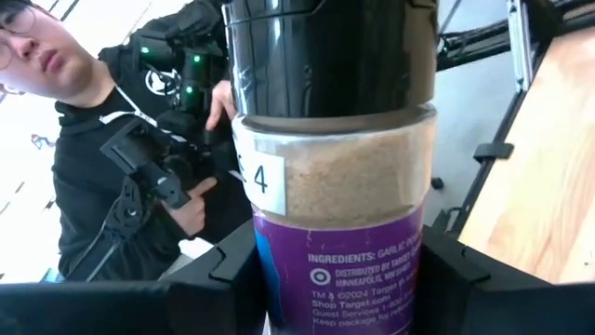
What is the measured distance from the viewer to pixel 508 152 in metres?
0.494

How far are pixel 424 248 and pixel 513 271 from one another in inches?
0.72

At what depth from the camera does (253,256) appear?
0.072 m

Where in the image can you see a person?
(102, 140)

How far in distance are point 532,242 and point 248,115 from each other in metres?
0.474

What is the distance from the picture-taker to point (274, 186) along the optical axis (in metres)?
0.061

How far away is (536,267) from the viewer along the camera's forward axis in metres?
0.374

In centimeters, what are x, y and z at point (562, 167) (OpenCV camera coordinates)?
(36.9, -0.3, 41.5)

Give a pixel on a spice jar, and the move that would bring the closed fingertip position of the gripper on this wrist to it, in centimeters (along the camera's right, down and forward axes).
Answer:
[335,187], offset (-0.4, -1.5, -5.1)

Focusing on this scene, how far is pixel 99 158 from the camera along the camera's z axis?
550mm

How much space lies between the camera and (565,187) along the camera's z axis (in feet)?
1.305

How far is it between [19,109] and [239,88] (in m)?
3.230

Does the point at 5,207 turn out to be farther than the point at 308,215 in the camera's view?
Yes

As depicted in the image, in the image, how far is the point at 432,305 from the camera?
7.2 centimetres

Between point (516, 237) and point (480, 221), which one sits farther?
point (480, 221)

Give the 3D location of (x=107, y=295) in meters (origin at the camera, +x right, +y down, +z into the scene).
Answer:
(-0.022, 0.015, 0.035)

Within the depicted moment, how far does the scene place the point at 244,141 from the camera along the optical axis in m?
0.063

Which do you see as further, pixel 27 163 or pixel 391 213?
pixel 27 163
